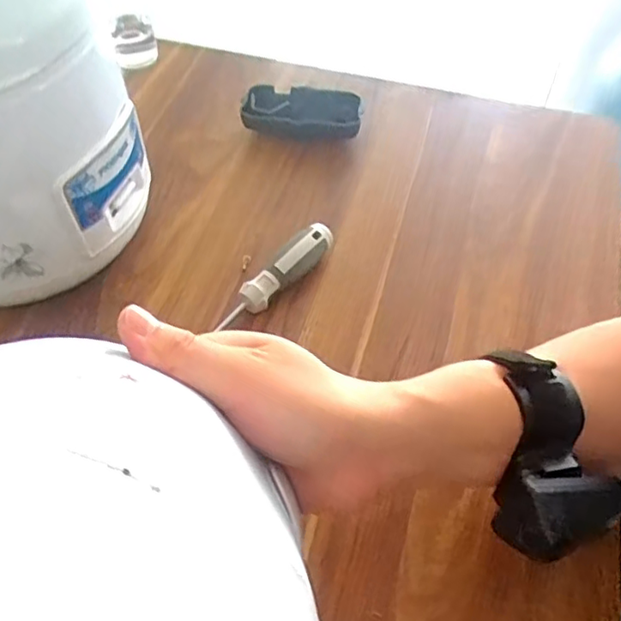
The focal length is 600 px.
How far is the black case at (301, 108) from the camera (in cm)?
57.2
